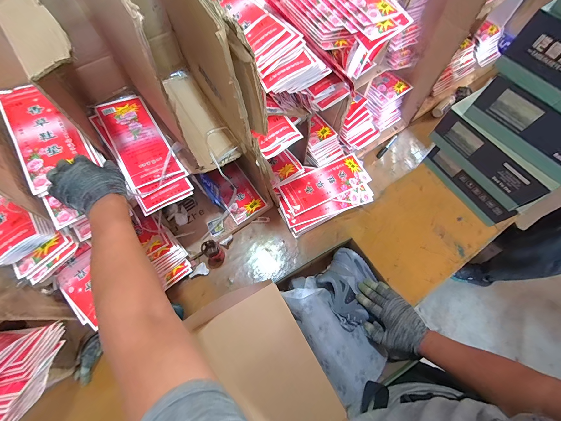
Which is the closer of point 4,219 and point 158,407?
point 158,407

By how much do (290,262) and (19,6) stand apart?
801 millimetres

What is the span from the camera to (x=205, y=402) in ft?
0.723

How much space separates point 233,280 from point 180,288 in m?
0.157

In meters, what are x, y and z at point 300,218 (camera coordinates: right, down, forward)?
(0.064, 0.025, 0.816)

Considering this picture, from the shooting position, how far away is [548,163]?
0.597 metres

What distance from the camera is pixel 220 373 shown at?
0.580m

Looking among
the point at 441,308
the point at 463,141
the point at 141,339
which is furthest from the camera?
the point at 441,308

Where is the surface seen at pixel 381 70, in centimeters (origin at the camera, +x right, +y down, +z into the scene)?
(31.8, -44.0, 78.5)

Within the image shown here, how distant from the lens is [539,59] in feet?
1.682

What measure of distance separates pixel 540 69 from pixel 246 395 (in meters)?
0.940

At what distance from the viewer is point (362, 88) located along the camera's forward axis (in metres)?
0.897

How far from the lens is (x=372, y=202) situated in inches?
34.62

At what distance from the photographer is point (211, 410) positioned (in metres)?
0.217

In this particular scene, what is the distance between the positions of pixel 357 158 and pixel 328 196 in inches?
7.46

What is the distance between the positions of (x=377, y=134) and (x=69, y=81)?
945 millimetres

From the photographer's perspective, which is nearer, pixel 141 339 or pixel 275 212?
pixel 141 339

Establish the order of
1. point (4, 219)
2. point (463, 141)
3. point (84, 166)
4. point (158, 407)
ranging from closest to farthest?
point (158, 407) → point (84, 166) → point (4, 219) → point (463, 141)

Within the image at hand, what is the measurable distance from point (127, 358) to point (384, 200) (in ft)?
2.763

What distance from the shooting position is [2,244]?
515mm

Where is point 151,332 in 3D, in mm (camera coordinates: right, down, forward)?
(-143, 136, 279)

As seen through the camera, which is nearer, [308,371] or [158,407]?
[158,407]

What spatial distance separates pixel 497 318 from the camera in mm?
1527
